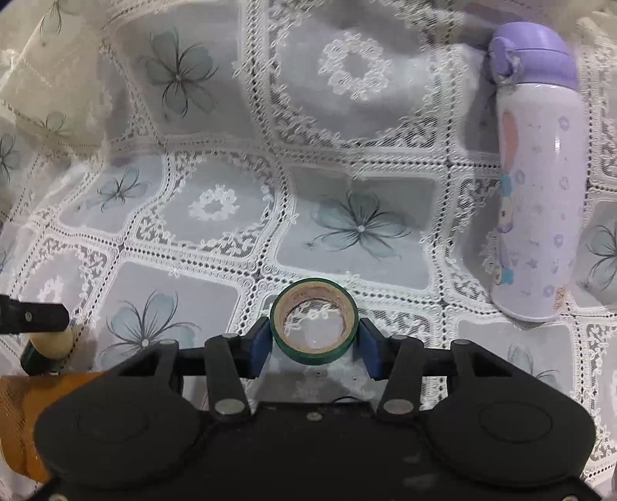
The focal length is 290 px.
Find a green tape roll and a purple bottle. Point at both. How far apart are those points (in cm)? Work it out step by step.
Green tape roll: pixel (307, 289), depth ≈ 15.8 cm
Purple bottle: pixel (540, 108), depth ≈ 10.6 cm
Difference across the image ≈ 16.1 cm
Depth difference = 15.8 − 10.6 = 5.2 cm
Distance = √(difference across the image² + depth difference²) = √(16.1² + 5.2²) = 16.9 cm
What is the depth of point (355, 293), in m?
0.18
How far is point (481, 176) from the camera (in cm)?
17.2
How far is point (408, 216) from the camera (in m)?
0.20
